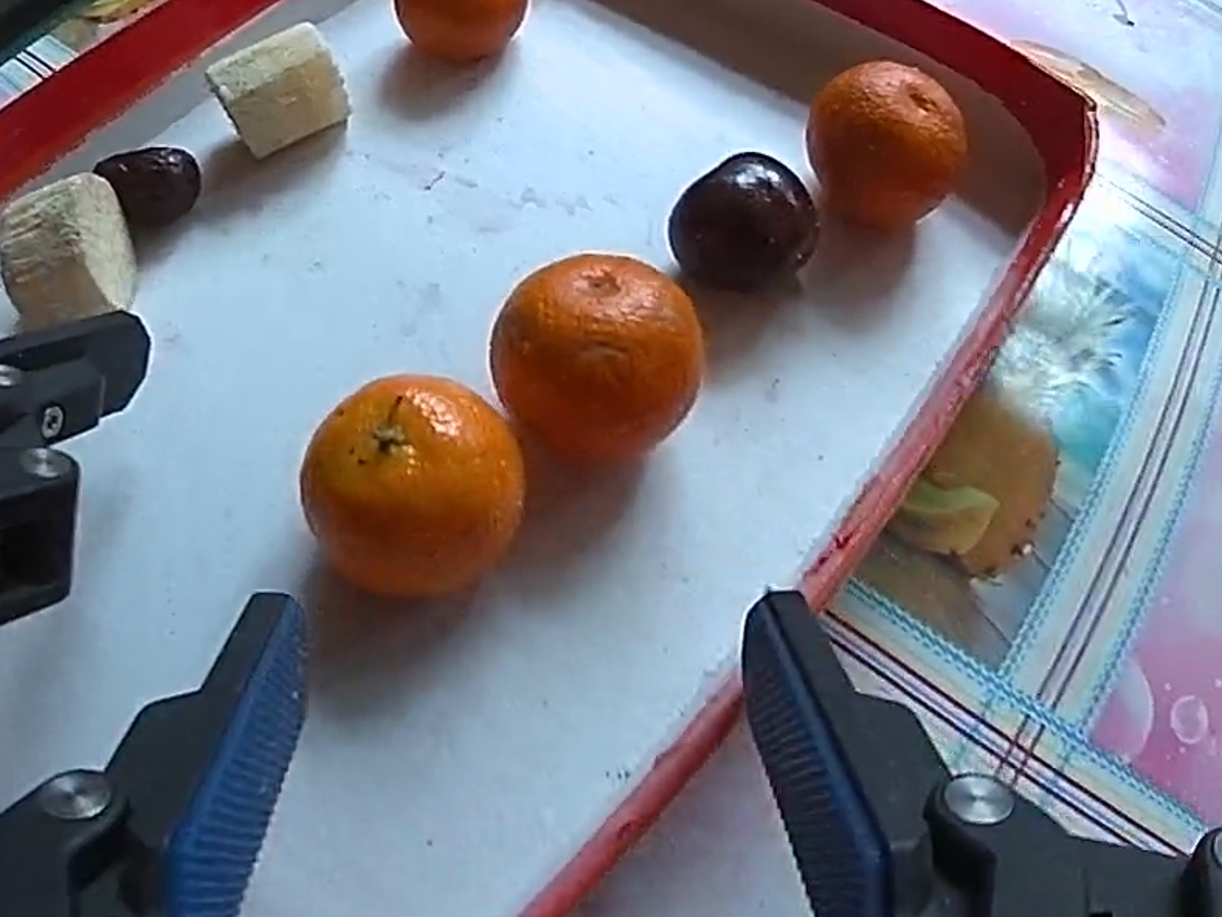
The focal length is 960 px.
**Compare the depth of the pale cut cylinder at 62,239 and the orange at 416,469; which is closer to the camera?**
the orange

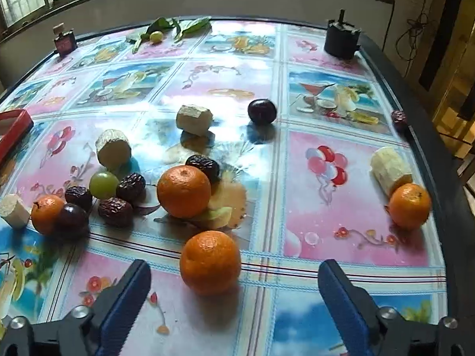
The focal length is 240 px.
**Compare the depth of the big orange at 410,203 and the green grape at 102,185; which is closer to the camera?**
the big orange

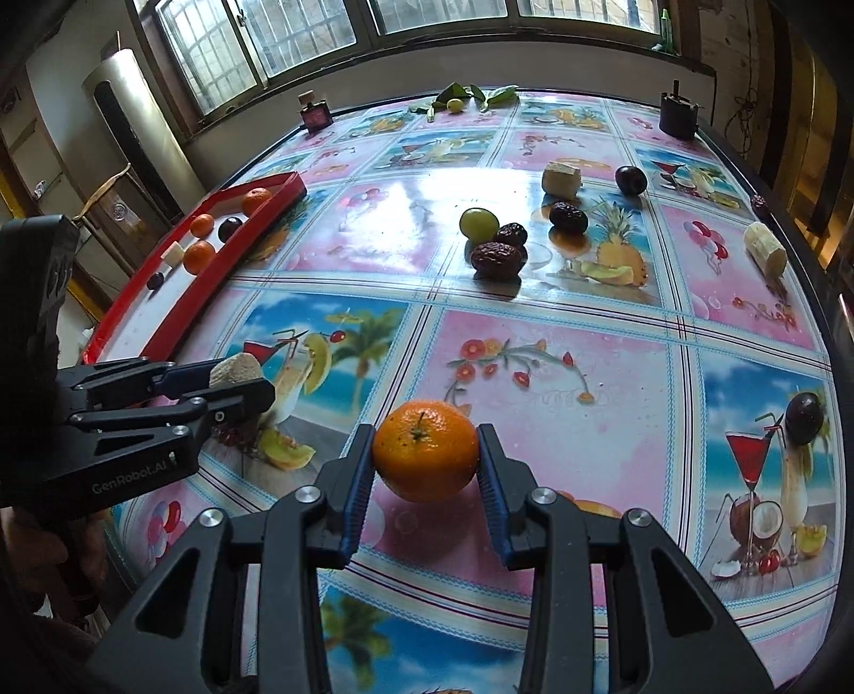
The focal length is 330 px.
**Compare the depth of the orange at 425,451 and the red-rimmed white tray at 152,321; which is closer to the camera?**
the orange

